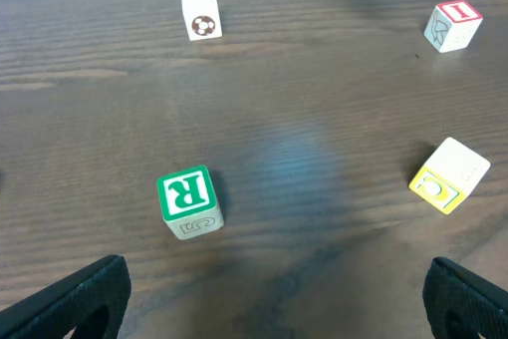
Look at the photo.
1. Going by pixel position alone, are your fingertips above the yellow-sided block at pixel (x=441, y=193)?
No.
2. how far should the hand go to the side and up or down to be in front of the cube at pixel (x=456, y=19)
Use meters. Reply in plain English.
Slide 0.154 meters to the right and 0.060 meters up.
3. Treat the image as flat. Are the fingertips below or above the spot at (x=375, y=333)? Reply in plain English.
In the image, the fingertips are above the spot at (x=375, y=333).
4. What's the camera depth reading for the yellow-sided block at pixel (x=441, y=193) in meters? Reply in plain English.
0.198 meters or so.
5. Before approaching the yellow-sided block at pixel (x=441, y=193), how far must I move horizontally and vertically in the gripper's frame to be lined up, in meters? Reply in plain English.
Aligning the claw with the yellow-sided block at pixel (x=441, y=193) in the gripper's own frame takes 0.103 meters to the right and 0.034 meters down.
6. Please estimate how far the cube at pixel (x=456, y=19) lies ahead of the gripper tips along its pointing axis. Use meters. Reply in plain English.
0.225 meters ahead.
